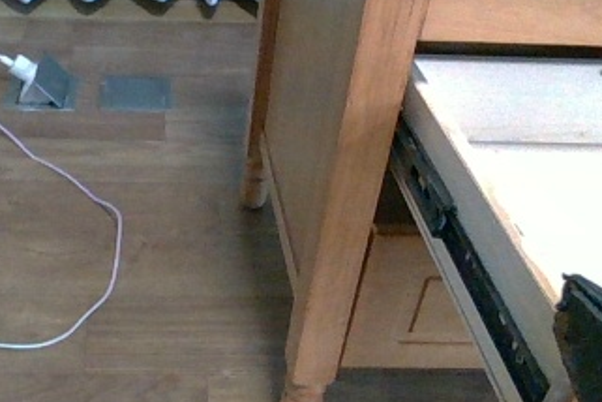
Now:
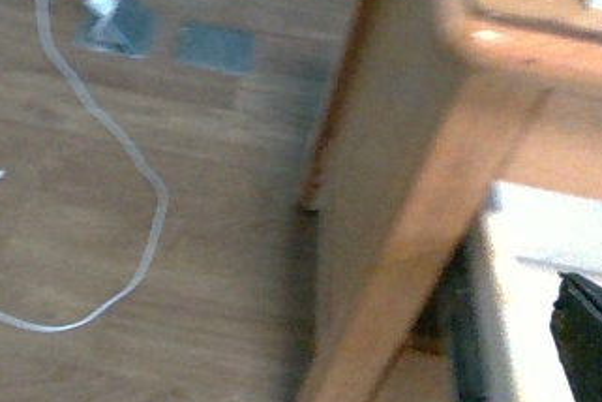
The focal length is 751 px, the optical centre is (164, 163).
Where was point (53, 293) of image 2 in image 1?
[31, 316]
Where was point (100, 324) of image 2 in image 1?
[82, 334]
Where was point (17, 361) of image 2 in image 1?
[9, 380]
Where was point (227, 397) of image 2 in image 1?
[218, 373]
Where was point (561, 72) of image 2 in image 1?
out of view
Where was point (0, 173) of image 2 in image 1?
out of view
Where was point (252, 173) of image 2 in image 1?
[195, 188]
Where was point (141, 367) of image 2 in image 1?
[130, 363]
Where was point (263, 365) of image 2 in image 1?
[244, 341]
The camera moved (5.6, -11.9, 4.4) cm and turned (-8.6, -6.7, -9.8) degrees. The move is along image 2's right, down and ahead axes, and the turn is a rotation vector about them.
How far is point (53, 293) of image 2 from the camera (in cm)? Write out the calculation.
Same point in image 1: (31, 316)
Lens distortion: small
Without the rotation = (31, 316) rotated by (8.6, 6.7, 9.8) degrees = (108, 184)
Shift in y = 184 - 293 = -109 px
Pixels from centre = 184 - 163 = 21 px
Depth = (focal length * move down - pixels from centre * move ahead) / shift = (751 * (-11.9) - 21 * 4.4) / (-109) = (-8936.9 - 92.4) / (-109) = -9029.3 / (-109) = 82.8 cm
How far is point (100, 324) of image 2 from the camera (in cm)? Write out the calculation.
Same point in image 1: (82, 334)
Lens distortion: small
Without the rotation = (82, 334) rotated by (8.6, 6.7, 9.8) degrees = (153, 210)
Shift in y = 210 - 324 = -114 px
Pixels from centre = 210 - 163 = 47 px
Depth = (focal length * move down - pixels from centre * move ahead) / shift = (751 * (-11.9) - 47 * 4.4) / (-114) = (-8936.9 - 206.8) / (-114) = -9143.7 / (-114) = 80.2 cm
